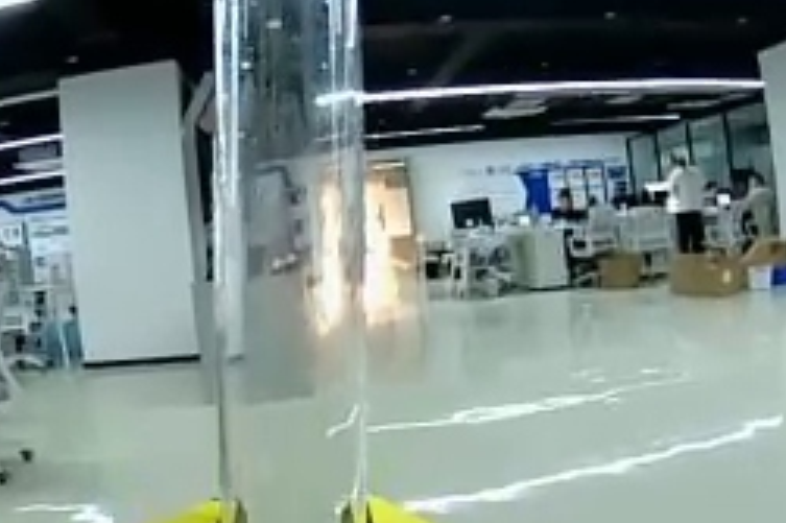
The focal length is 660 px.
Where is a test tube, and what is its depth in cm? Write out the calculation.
Position in the image: (292, 261)
Edges: (217, 339), (364, 339)
Span in pixels = 364 − 217 = 147 px
Real span ≈ 2.3 cm
Distance = focal length × real span ÷ span in pixels = 660 × 2.3 ÷ 147 = 10.3 cm
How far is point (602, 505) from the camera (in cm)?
199.8
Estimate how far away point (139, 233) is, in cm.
495.8
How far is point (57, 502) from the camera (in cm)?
240.3
